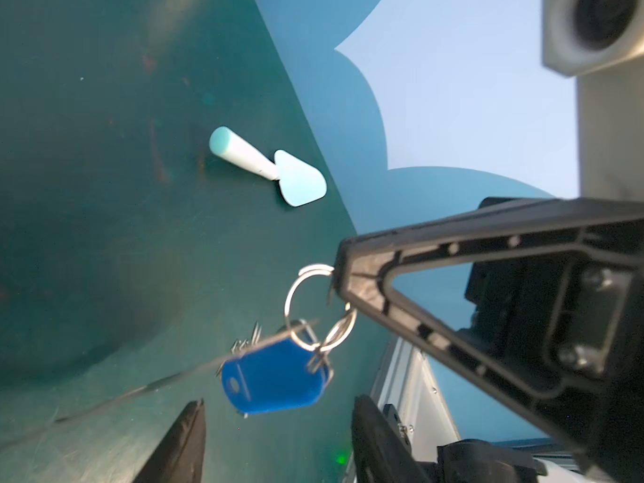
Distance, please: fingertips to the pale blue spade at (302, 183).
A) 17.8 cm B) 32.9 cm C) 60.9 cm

B) 32.9 cm

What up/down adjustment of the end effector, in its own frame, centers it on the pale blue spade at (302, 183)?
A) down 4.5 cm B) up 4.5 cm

A) down 4.5 cm

